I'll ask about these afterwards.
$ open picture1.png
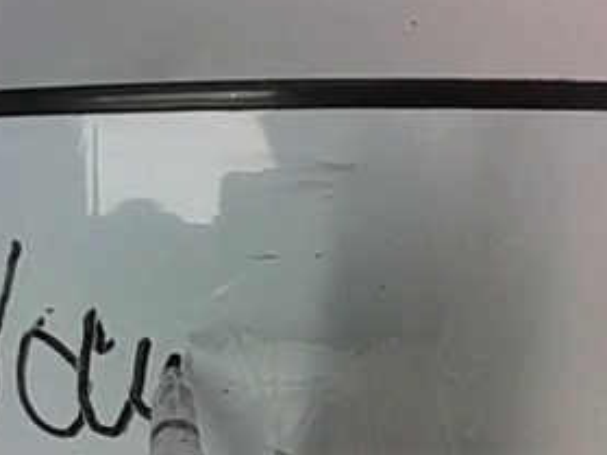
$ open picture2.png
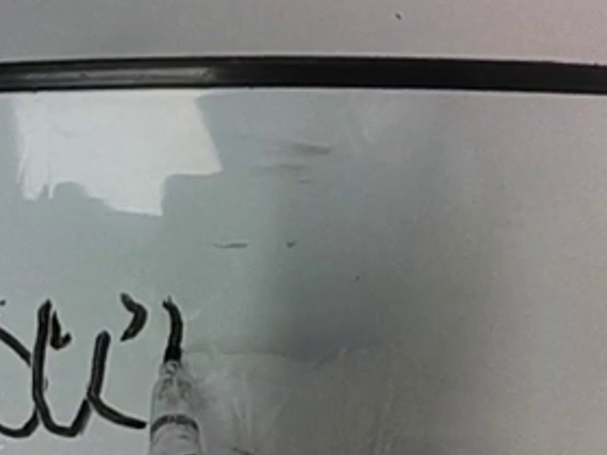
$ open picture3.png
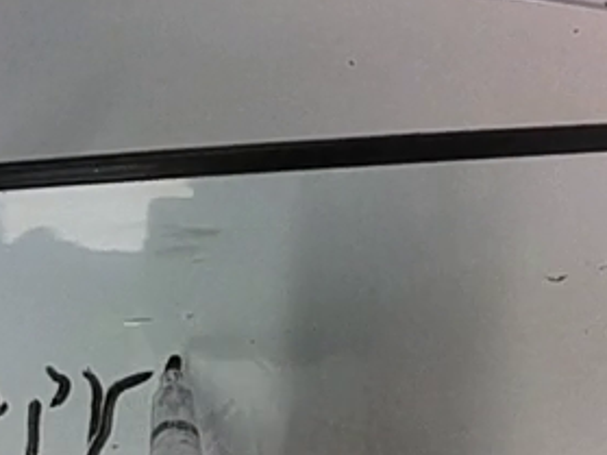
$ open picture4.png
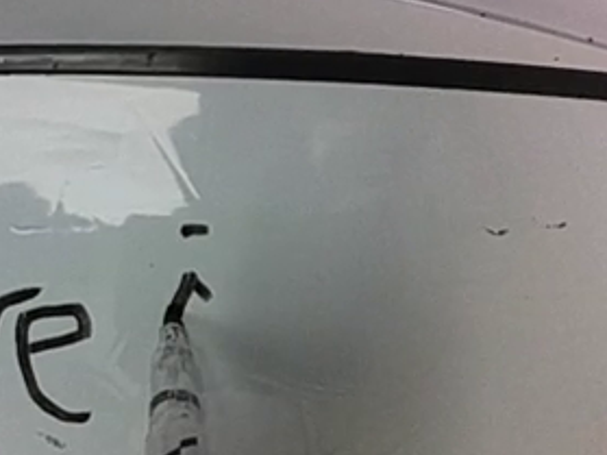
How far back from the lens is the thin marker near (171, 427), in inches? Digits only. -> 4.8
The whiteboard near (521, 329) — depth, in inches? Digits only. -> 5.7
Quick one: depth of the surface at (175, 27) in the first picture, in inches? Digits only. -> 19.6
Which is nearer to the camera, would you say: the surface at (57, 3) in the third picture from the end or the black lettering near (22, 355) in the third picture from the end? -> black lettering near (22, 355) in the third picture from the end
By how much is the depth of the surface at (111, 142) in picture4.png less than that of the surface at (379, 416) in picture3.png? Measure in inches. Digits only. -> 1.2
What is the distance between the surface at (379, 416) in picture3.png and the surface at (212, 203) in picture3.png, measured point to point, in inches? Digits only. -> 2.4
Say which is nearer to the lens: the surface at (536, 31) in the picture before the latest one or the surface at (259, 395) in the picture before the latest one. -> surface at (259, 395) in the picture before the latest one
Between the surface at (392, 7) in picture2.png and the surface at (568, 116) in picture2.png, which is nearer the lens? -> surface at (568, 116) in picture2.png
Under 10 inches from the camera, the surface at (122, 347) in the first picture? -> Yes
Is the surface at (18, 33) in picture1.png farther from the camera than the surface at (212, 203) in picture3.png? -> Yes
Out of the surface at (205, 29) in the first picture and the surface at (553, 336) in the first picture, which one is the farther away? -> surface at (205, 29) in the first picture
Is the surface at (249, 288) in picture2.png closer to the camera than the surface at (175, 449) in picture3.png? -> No
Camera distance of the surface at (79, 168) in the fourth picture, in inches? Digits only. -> 5.2
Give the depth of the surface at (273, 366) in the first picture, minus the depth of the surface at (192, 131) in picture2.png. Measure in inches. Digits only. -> 1.1
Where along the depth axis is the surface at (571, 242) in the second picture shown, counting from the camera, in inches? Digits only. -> 5.6
